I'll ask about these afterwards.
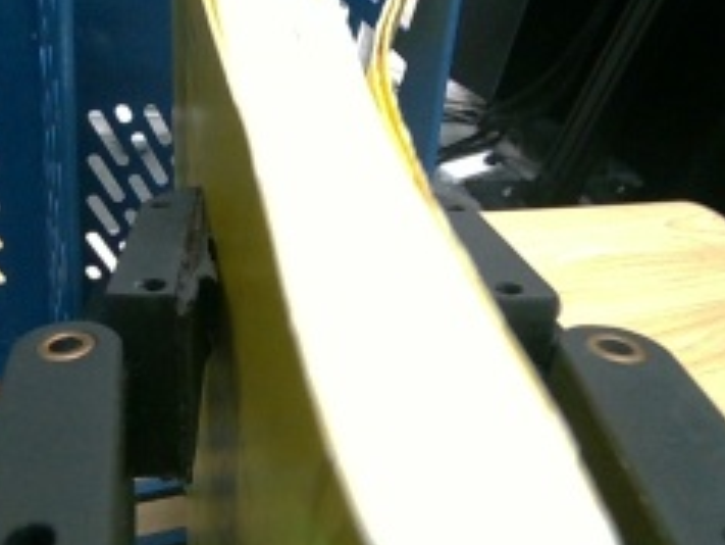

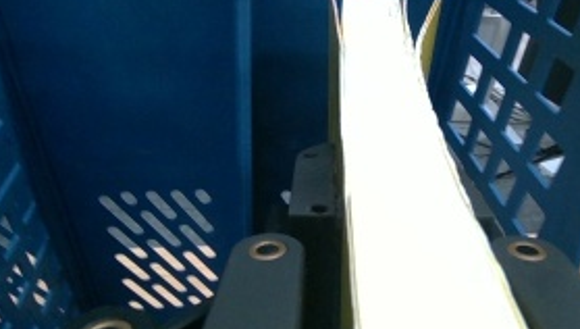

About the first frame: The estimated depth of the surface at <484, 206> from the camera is 1.73 meters.
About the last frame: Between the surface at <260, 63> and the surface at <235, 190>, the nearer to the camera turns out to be the surface at <260, 63>.
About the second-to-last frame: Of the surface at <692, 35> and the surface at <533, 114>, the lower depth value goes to the surface at <692, 35>.
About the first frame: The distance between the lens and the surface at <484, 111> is 1.92 meters.
